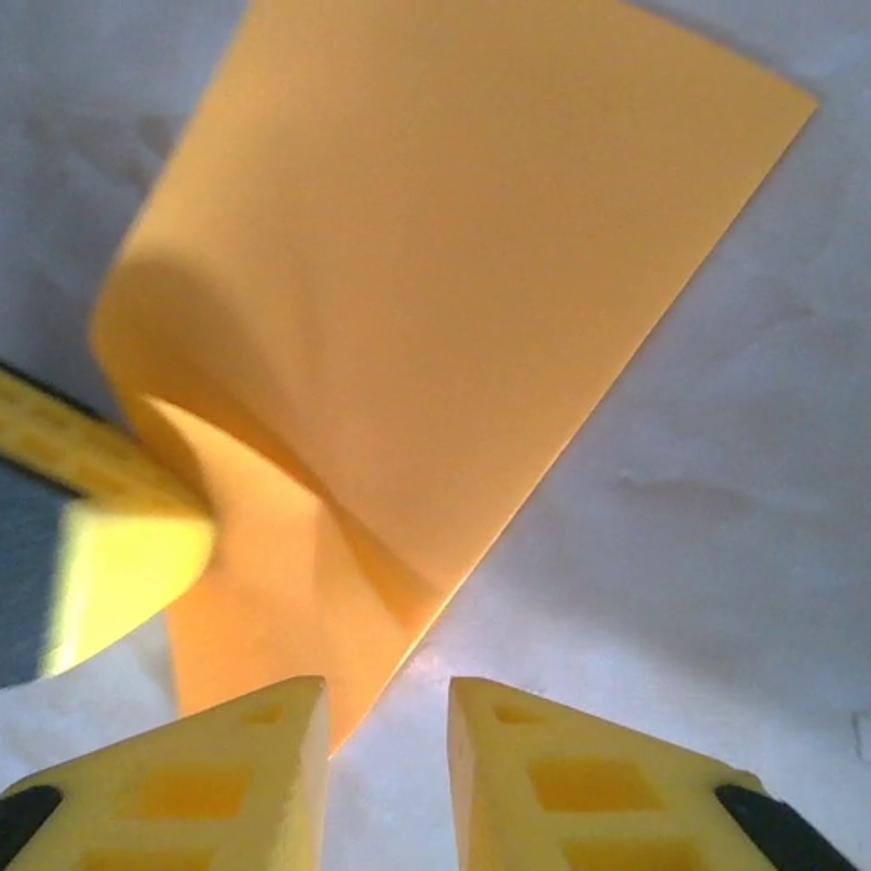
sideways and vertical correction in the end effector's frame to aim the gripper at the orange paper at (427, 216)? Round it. 1 centimetre to the right and 5 centimetres up
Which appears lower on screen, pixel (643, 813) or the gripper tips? pixel (643, 813)
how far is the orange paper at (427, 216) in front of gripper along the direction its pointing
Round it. 7 centimetres
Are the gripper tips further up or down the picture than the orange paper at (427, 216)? down
